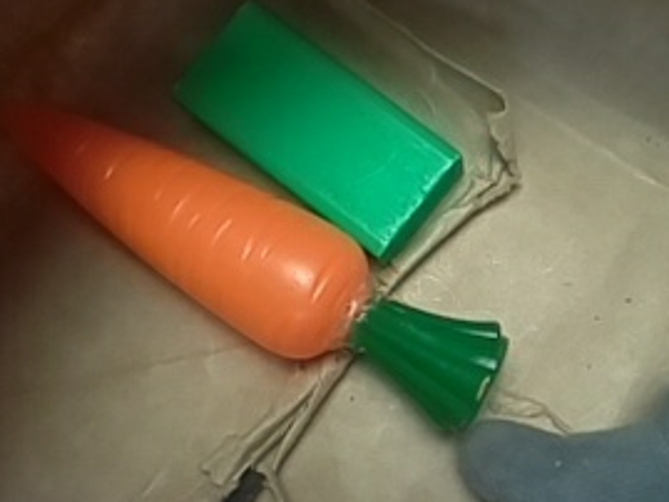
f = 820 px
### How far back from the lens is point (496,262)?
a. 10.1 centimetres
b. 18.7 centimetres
b.

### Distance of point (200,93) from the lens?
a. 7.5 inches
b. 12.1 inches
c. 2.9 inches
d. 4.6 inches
a.

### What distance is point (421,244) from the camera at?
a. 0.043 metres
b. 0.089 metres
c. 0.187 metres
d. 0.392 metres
c.

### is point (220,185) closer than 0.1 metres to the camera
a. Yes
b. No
b.

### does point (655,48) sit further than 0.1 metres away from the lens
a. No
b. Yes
b.

